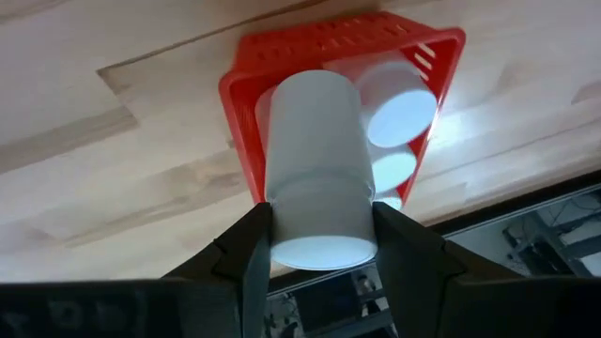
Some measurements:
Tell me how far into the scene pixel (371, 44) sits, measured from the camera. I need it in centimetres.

It's roughly 13.9 cm from the lens.

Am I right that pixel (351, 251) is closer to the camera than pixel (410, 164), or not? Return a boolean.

true

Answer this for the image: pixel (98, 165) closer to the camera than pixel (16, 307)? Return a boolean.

false

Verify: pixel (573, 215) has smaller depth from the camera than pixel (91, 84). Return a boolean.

false

